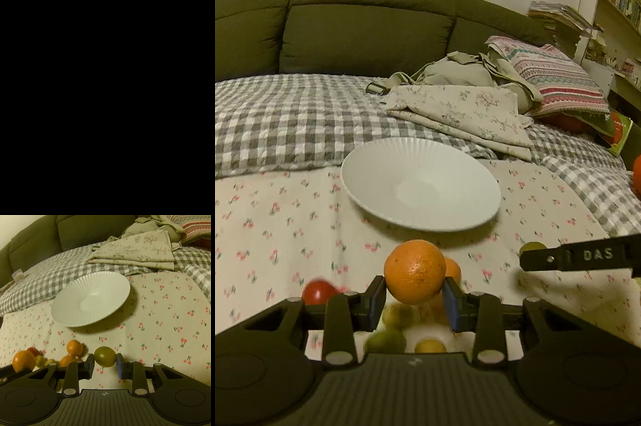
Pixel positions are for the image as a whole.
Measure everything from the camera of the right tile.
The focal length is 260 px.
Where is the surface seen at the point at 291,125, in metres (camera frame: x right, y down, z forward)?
(-0.213, -0.140, 0.350)

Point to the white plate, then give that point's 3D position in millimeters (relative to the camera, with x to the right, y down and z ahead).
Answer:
(380, 183), at (-65, -41, 347)

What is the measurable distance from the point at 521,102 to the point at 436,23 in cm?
45.2

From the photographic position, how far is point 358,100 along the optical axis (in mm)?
479

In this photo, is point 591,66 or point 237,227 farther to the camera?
point 591,66

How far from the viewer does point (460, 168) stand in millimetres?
394

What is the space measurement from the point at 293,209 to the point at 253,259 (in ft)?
0.29

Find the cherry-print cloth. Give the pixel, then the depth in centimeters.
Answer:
(228, 238), 23.4 centimeters

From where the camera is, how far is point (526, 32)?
0.85 m

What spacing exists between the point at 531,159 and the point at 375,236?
13.95 inches

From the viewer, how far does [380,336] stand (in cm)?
18.0

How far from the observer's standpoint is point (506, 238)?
0.33 metres

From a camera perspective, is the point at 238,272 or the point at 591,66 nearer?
the point at 238,272

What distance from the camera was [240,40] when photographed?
1.735 feet

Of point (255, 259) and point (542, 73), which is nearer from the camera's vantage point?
point (255, 259)

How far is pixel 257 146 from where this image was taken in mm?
321

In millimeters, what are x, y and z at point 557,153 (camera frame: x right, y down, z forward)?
(307, -142, 550)

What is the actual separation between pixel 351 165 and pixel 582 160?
0.57 m

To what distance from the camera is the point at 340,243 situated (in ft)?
0.88
